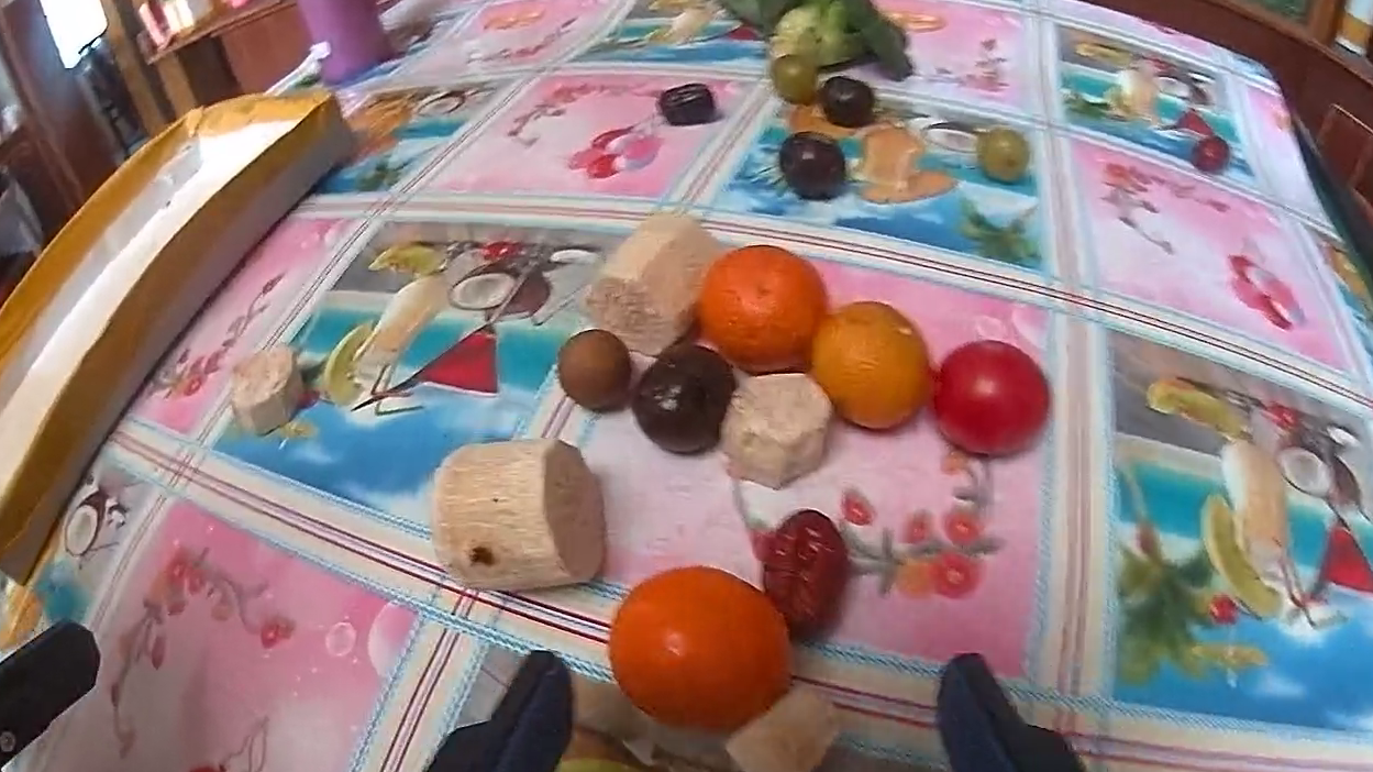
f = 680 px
Judging by the image, how wide do you think the orange near (867, 354) is? I need it in inches.
Answer: about 1.1 inches
distance from camera to the red tomato near (989, 394)? I need it in inches.
Answer: about 6.3 inches
